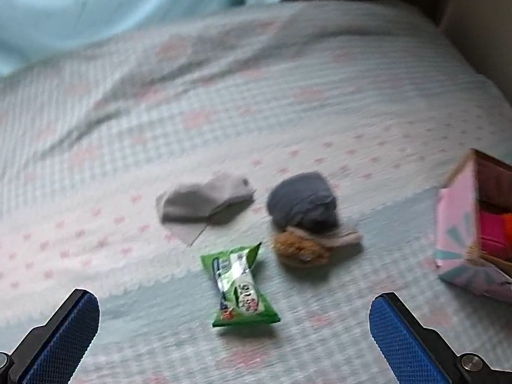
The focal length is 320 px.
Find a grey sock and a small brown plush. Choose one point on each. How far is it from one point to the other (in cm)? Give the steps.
Grey sock: at (204, 202), depth ≈ 41.6 cm
Small brown plush: at (299, 247), depth ≈ 37.2 cm
Difference across the image ≈ 12.7 cm
Depth difference = 41.6 - 37.2 = 4.4 cm
Total distance = √(difference across the image² + depth difference²) = √(12.7² + 4.4²) = 13.4 cm
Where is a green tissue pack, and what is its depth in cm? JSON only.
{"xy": [239, 290], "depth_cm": 34.5}
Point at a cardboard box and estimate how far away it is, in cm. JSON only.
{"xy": [457, 217], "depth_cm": 38.0}
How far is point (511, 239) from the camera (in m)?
0.367
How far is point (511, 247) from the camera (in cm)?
36.7
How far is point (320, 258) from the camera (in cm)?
38.4
